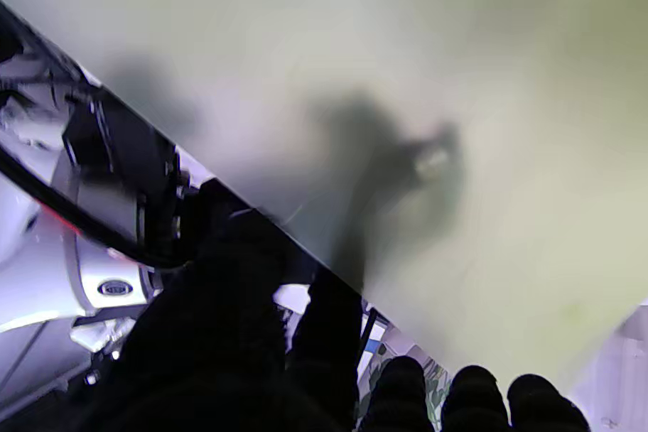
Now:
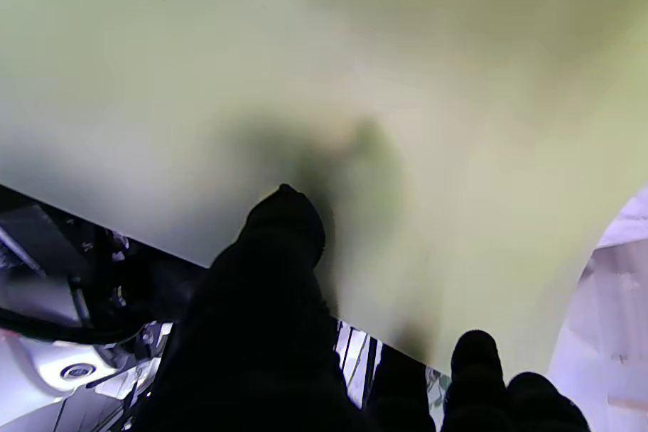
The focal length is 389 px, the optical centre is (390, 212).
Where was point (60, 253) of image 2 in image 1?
[152, 166]
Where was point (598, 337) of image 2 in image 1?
[591, 397]
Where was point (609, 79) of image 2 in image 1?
out of view
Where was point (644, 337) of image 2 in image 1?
[639, 407]
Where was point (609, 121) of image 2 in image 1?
out of view
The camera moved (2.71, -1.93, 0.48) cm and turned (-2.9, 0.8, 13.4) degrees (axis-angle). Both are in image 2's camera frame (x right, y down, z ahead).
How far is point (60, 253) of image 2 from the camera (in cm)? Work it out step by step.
In image 1: (152, 166)
Lens distortion: small
Corrected for the turn = (152, 166) rotated by (2.9, -0.8, -13.4) degrees = (137, 204)
Shift in x = 137 − 60 = 77 px
Pixels from centre = 137 − 390 = -253 px
Depth = (focal length × move right − pixels from centre × move ahead) ÷ shift = (389 × 2.71 − (-253) × 0.48) ÷ 77 = (1054.19 − (-121.44)) ÷ 77 = 1175.63 ÷ 77 = 15.3 cm
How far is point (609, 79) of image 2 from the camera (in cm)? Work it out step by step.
In image 1: out of view, so can't triangulate
Depth ≈ 16.9 cm
